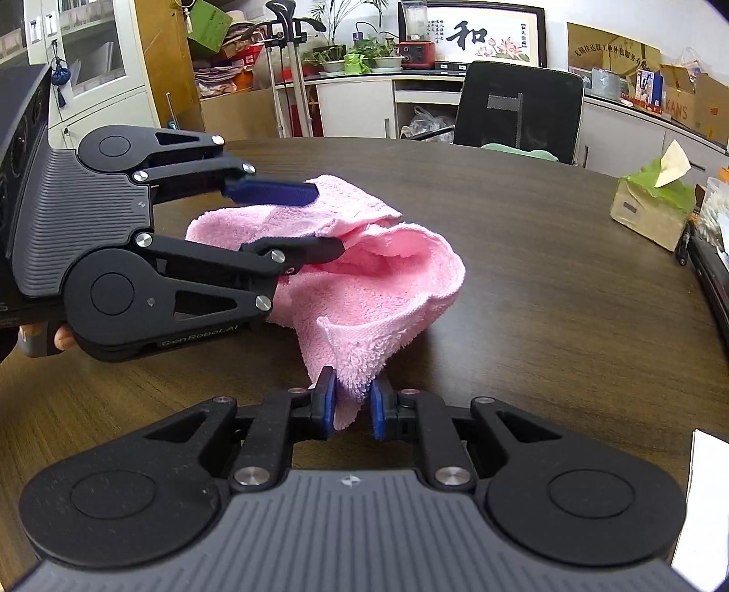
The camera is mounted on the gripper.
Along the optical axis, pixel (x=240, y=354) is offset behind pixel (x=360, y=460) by 6 cm.
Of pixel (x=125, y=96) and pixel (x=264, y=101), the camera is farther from pixel (x=264, y=101).
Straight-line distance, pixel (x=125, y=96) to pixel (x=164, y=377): 135 cm.
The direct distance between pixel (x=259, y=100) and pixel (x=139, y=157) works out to 183 cm.
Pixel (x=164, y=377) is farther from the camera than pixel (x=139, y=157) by 9 cm.
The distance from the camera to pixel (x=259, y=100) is 157 cm.
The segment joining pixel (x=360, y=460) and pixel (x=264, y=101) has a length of 193 cm.
